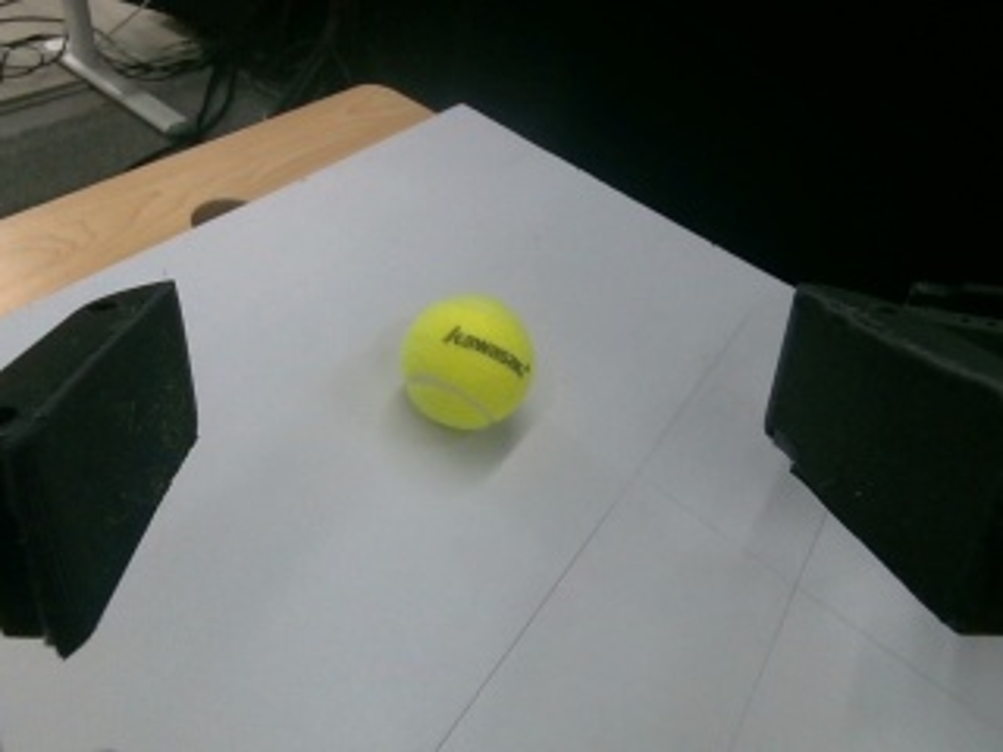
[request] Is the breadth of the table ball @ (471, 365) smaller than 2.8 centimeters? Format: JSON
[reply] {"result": false}
